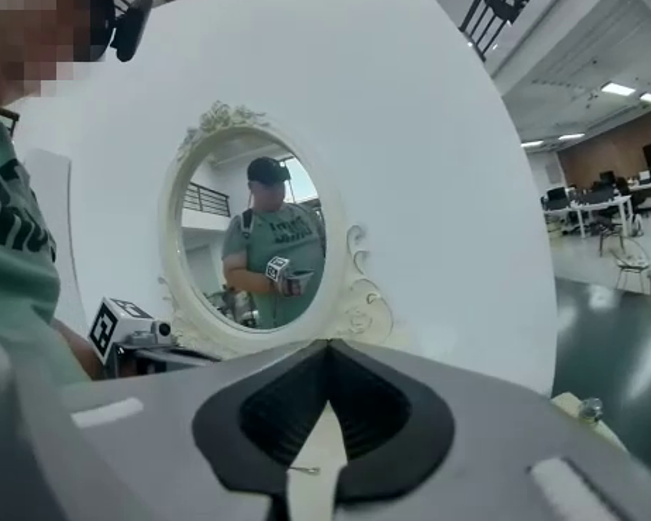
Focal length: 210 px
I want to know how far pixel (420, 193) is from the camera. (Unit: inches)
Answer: 20 in.
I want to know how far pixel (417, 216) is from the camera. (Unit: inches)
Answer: 20 in.
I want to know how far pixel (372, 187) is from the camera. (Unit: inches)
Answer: 20 in.
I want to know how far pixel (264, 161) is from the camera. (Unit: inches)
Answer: 21 in.
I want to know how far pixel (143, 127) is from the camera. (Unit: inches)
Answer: 19 in.
